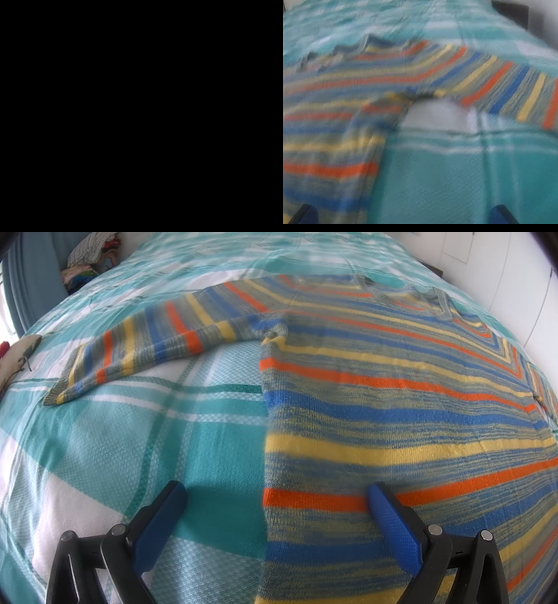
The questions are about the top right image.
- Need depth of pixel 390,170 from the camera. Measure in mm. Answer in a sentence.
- From the viewpoint of this photo, pixel 390,170 is 157 millimetres away.
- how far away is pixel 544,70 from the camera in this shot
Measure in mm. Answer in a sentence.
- The distance between the lens and pixel 544,70 is 265 millimetres.
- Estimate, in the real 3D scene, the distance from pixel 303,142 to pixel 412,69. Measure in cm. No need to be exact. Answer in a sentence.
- Going straight from pixel 303,142 to pixel 412,69 covers 17 centimetres.
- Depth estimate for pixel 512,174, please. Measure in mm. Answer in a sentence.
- Pixel 512,174 sits 145 millimetres from the camera.
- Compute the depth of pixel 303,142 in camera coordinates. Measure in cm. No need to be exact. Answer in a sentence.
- In camera coordinates, pixel 303,142 has a depth of 19 centimetres.
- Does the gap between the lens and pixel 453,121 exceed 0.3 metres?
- nope
